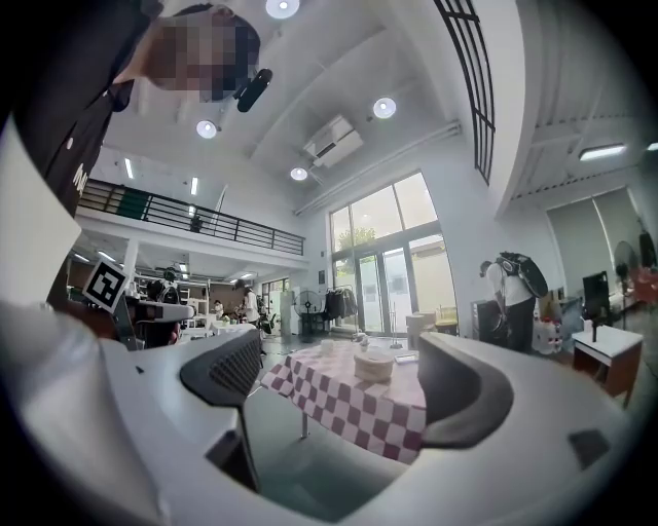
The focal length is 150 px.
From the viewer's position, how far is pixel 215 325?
6.852 ft

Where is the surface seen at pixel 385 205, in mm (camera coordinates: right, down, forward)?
(1600, -1583, 4361)

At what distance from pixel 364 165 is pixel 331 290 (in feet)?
13.92

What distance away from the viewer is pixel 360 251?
4.73 meters

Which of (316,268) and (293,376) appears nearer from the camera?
(293,376)

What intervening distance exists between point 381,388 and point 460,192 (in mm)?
4033

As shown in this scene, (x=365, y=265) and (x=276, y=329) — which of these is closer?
(x=365, y=265)

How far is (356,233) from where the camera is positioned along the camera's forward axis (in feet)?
16.27

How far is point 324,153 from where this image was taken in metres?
3.50

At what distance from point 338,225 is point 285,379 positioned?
5.20 metres

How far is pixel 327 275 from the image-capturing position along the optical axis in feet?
17.14

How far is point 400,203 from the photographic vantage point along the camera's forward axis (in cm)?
401.5

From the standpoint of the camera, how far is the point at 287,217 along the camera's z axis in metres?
6.10

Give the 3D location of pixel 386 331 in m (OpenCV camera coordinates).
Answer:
(1.449, 1.936, 3.768)

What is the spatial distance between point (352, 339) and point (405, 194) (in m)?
4.32

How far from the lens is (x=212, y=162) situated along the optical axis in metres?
4.30

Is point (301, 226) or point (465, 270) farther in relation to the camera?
point (301, 226)

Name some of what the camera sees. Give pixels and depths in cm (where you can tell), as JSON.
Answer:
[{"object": "backpack", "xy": [528, 274]}, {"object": "checked table", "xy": [360, 412]}, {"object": "box", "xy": [375, 365], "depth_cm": 59.7}]
